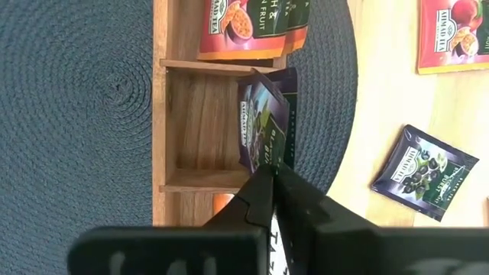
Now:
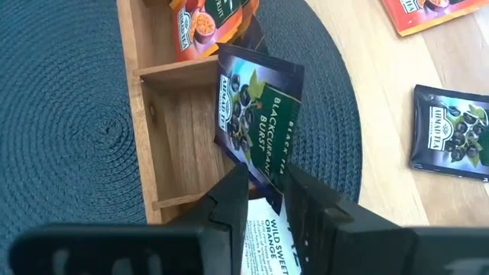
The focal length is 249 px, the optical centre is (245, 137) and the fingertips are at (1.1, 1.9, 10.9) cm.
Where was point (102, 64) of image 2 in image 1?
[118, 11]
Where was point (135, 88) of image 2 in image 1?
[159, 79]
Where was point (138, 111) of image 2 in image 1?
[159, 103]
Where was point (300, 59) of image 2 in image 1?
[320, 68]
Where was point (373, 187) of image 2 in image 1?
[335, 196]
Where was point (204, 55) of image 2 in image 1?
[232, 54]
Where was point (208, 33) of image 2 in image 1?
[242, 36]
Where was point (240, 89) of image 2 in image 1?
[257, 116]
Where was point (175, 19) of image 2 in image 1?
out of view
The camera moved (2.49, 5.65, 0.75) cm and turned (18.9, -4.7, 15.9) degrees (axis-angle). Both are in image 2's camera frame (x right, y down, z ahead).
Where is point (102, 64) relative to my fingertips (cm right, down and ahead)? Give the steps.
Same point in image 1: (118, 11)
Lens distortion: small
Corrected for the turn = (118, 11) rotated by (-18.9, 4.7, -15.9) degrees = (136, 135)
Shift in y = 135 − 64 = 71 px
Pixels from centre = 135 − 137 = -2 px
Depth = (focal length × move down − pixels from centre × move ahead) ÷ shift = (249 × 5.65 − (-2) × 0.75) ÷ 71 = (1406.85 − (-1.5)) ÷ 71 = 1408.35 ÷ 71 = 19.8 cm
Right of the camera ≈ -11.5 cm
Down from the camera ≈ -5.9 cm
Offset = (right, down, depth) − fingertips = (-11.5, -5.9, 19.8) − (1.1, 1.9, 10.9) = (-12.6, -7.8, 8.9) cm
Between the fingers? no
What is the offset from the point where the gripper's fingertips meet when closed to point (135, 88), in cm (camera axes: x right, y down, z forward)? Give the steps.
Same point in image 1: (159, 79)
Lens distortion: small
Corrected for the turn = (159, 79) rotated by (-18.9, 4.7, -15.9) degrees = (181, 184)
Shift in y = 184 − 88 = 96 px
Pixels from centre = 184 − 137 = 47 px
Depth = (focal length × move down − pixels from centre × move ahead) ÷ shift = (249 × 5.65 − 47 × 0.75) ÷ 96 = (1406.85 − 35.25) ÷ 96 = 1371.6 ÷ 96 = 14.3 cm
Right of the camera = (x − centre x) × depth ÷ focal length = (135 − 245) × 14.3 ÷ 249 = -6.3 cm
Down from the camera = (y − centre y) × depth ÷ focal length = (88 − 137) × 14.3 ÷ 249 = -2.8 cm
Offset = (right, down, depth) − fingertips = (-6.3, -2.8, 14.3) − (1.1, 1.9, 10.9) = (-7.4, -4.7, 3.4) cm
Between the fingers? no
